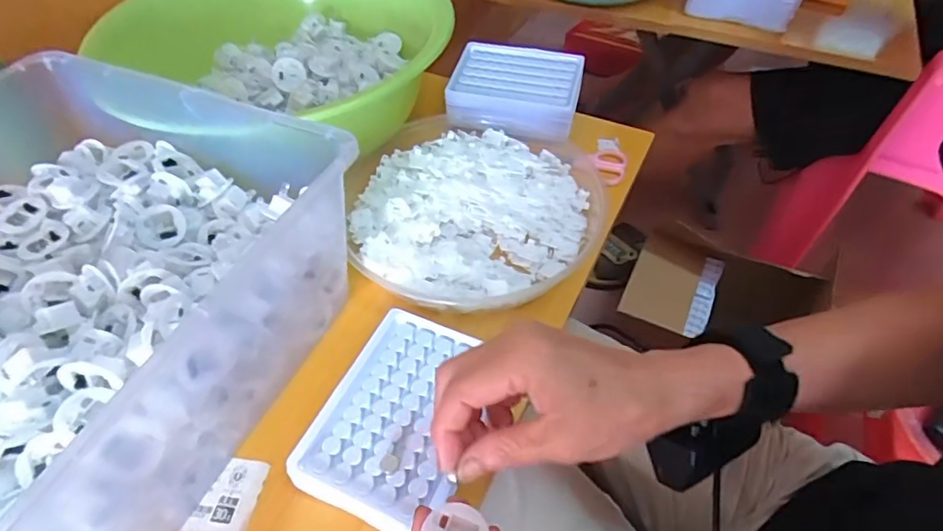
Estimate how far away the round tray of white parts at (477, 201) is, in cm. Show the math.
Endpoints: (345, 206), (607, 206)
True size ≈ 23.6 cm
Size in the image = 607 − 345 = 262 px
Focal length ≈ 550 px
Depth = focal length × true size / size in the image = 550 × 23.6 / 262 = 49.5 cm
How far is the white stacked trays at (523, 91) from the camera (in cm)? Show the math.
Endpoints: (448, 80), (578, 99)
True size ≈ 13.9 cm
Size in the image = √((578 − 448)² + (99 − 80)²) = 131 px
Depth = focal length × true size / size in the image = 550 × 13.9 / 131 = 58.4 cm
